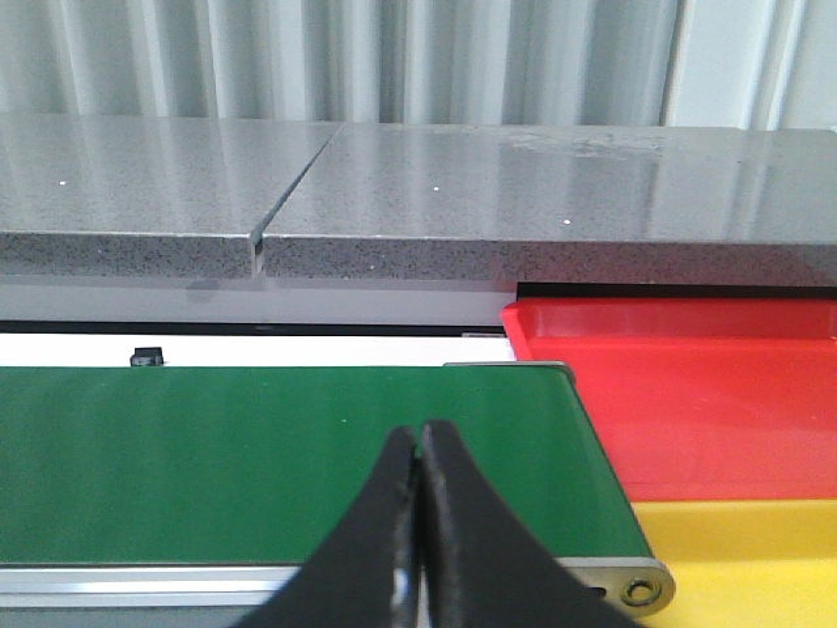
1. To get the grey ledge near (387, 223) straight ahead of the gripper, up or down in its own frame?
down
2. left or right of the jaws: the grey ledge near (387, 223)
left
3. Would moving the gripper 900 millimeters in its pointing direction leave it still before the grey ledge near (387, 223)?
nope
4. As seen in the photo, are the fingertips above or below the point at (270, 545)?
above
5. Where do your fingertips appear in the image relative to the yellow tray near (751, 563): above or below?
above
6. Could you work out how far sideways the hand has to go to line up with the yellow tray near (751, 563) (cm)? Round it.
17 centimeters right
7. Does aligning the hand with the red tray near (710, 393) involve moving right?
yep
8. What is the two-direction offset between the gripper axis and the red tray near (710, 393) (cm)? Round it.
22 centimeters right; 16 centimeters down
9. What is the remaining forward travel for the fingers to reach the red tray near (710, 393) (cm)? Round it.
32 centimeters
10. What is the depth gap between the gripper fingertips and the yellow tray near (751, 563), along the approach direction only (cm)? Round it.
16 centimeters
